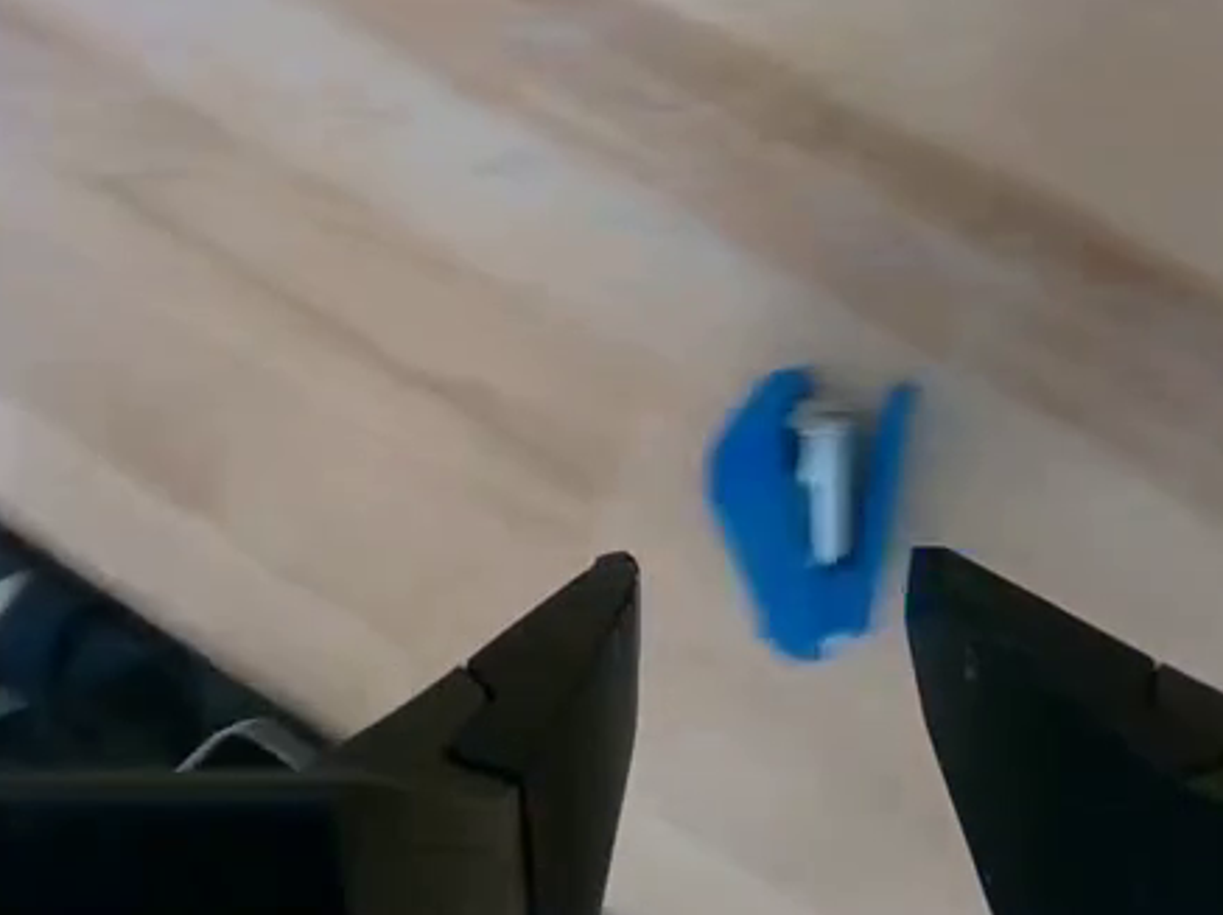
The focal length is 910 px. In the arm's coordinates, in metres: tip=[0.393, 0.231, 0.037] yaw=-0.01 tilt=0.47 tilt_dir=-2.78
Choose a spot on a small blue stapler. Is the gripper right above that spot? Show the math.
Small blue stapler: at (813, 505)
Where the gripper would land: (815, 512)
Offset right in the image ≈ -0.001 m
Offset up in the image ≈ 0.001 m
Image right, in the arm's axes = (cos(yaw), sin(yaw)) = (cos(-0.01), sin(-0.01)) = (1.000, -0.010)
Image up, in the arm's axes = (-sin(yaw), cos(yaw)) = (0.010, 1.000)
Move = offset right × image right + offset up × image up = -0.001 × (1.000, -0.010) + 0.001 × (0.010, 1.000) = (-0.001, 0.001) m
New position = tip + move = (0.393, 0.231) + (-0.001, 0.001) = (0.392, 0.232) m
Distance to move = √((-0.001)² + 0.001²) = 0.001 m
Lined up (within 0.02 m)? 0.001 < 0.02, so yes
